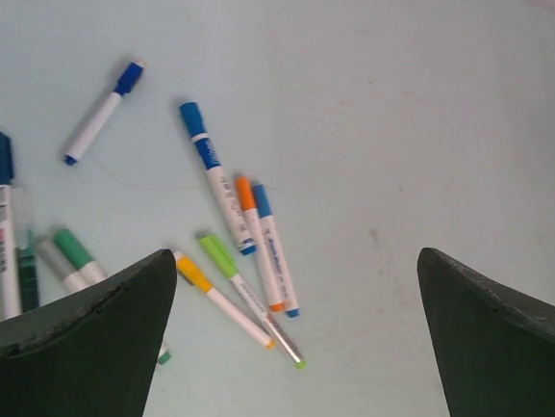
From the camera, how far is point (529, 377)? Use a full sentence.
Point (529, 377) sits 2.9 inches from the camera.
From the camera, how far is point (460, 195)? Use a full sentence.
Point (460, 195) sits 19.7 inches from the camera.
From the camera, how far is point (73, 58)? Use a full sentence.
Point (73, 58) sits 13.9 inches from the camera.
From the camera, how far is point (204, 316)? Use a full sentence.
Point (204, 316) sits 13.4 inches from the camera.
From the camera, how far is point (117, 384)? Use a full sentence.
Point (117, 384) sits 4.1 inches from the camera.
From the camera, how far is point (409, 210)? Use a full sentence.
Point (409, 210) sits 18.1 inches from the camera.
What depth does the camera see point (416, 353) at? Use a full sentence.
The photo places point (416, 353) at a depth of 16.3 inches.
